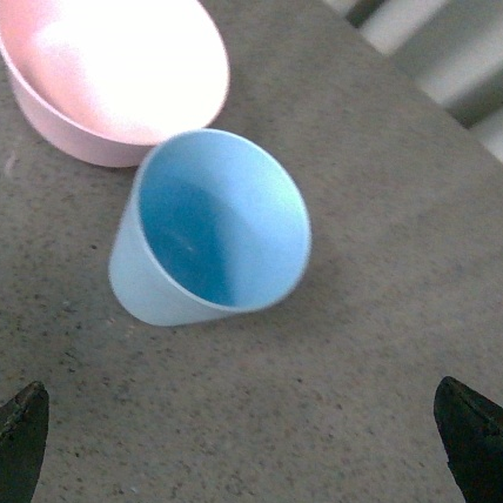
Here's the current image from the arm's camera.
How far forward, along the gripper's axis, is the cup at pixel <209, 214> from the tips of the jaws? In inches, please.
That'd be 5.7 in.
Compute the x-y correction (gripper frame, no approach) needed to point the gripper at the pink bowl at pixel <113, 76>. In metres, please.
You'd move 0.061 m to the left and 0.040 m up.
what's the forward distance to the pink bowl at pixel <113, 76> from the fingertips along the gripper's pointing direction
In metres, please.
Around 0.225 m to go.
